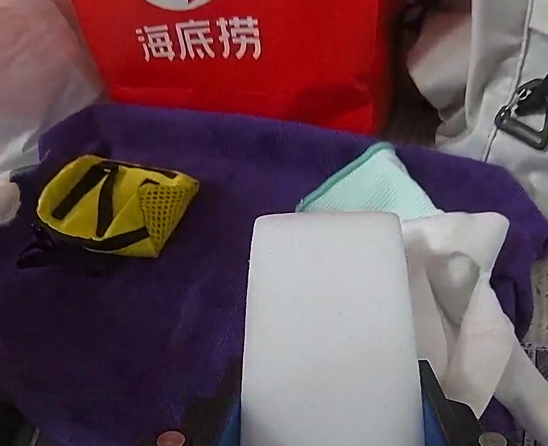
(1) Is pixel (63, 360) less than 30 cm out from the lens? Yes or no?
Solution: yes
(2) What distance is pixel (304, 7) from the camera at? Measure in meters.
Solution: approx. 0.179 m
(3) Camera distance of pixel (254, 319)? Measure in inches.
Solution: approx. 4.3 in
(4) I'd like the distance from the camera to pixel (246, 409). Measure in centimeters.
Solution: approx. 9.4 cm
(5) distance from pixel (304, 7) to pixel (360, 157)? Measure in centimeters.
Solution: approx. 9.1 cm
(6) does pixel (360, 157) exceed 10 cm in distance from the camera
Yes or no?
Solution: yes
